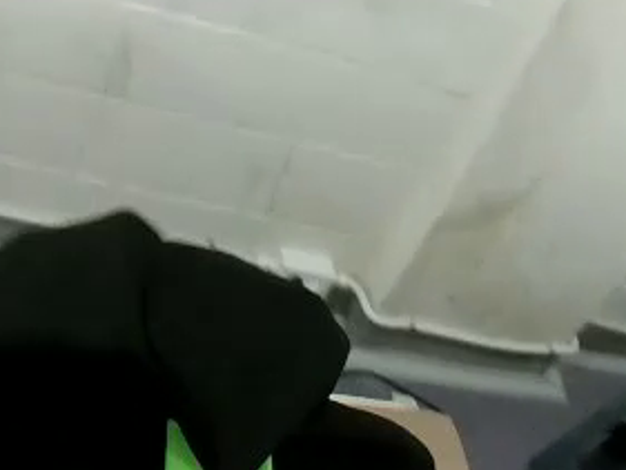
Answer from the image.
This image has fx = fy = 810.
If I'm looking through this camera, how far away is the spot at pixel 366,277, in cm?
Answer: about 180.3 cm
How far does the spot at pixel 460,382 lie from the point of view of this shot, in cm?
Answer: about 186.7 cm
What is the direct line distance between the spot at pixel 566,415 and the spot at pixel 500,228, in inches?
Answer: about 24.2 in
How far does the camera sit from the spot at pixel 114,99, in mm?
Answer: about 1456 mm
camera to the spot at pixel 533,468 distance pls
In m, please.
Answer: about 1.736 m
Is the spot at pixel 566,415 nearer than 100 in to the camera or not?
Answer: yep
